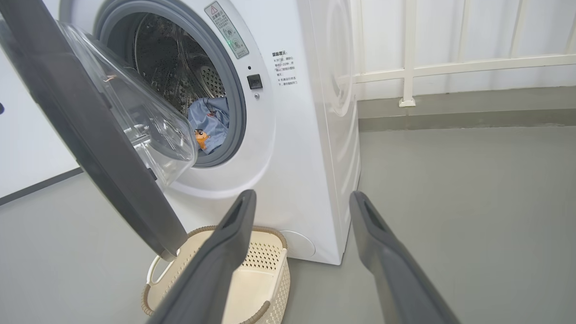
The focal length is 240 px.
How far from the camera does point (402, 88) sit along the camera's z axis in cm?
109.2

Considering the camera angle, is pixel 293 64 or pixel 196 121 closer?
pixel 293 64

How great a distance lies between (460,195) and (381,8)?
2.598 ft

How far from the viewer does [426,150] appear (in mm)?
890

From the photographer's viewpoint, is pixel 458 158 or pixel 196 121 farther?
pixel 458 158

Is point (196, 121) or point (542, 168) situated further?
point (542, 168)

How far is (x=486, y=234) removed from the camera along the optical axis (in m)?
0.536

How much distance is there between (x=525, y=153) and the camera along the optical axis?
74.2 cm

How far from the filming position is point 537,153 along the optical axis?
728 millimetres

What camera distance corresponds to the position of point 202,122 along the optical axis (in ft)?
1.694

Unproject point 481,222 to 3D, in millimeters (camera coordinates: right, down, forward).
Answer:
(484, 151, 568)

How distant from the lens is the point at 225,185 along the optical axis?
53.8 cm

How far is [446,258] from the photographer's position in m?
0.512

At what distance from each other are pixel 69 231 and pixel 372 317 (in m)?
1.194

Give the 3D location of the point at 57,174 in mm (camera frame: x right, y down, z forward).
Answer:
(-1428, 75, 1446)

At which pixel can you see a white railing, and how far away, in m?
[411, 62], 0.985 m

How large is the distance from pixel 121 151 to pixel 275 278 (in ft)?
1.060

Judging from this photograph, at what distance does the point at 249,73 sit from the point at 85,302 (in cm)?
78.1

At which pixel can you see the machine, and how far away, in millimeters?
(300, 129), 373 millimeters
